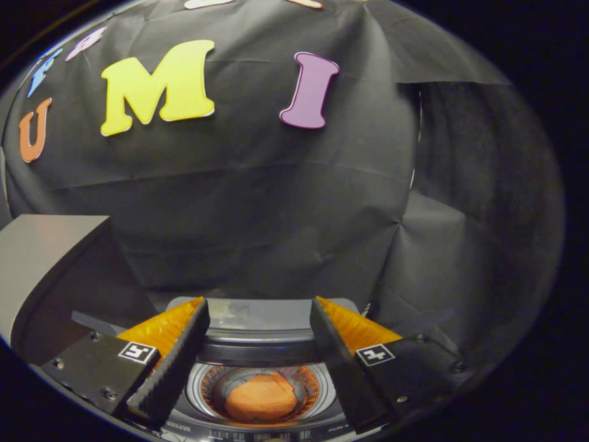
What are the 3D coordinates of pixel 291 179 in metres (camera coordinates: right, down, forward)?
(-0.007, -0.140, 0.586)

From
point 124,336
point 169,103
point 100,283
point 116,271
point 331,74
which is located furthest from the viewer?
point 331,74

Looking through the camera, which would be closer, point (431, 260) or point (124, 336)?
point (124, 336)

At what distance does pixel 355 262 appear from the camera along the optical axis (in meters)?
0.674

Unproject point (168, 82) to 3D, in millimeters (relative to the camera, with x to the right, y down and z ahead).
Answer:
(-314, -429, 336)

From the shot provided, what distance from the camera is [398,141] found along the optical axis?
517 mm

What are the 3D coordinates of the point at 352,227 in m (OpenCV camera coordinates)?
(0.187, 0.023, 0.636)

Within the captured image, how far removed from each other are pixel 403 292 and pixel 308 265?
1.184 ft

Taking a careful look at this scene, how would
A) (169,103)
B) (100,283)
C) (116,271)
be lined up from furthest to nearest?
(169,103) > (116,271) > (100,283)

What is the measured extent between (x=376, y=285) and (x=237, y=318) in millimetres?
593

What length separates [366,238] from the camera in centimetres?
64.1

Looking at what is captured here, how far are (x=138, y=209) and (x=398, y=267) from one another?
2.847ft

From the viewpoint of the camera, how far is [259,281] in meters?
0.726

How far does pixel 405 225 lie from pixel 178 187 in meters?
0.699

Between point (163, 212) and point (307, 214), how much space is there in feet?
1.480

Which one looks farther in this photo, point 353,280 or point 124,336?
point 353,280

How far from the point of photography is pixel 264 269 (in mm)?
712

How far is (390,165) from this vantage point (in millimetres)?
545

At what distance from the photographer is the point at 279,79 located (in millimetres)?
423

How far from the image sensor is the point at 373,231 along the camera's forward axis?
24.70 inches

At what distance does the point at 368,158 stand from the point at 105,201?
84.7cm

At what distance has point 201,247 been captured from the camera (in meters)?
0.630

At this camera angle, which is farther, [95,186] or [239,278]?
[239,278]
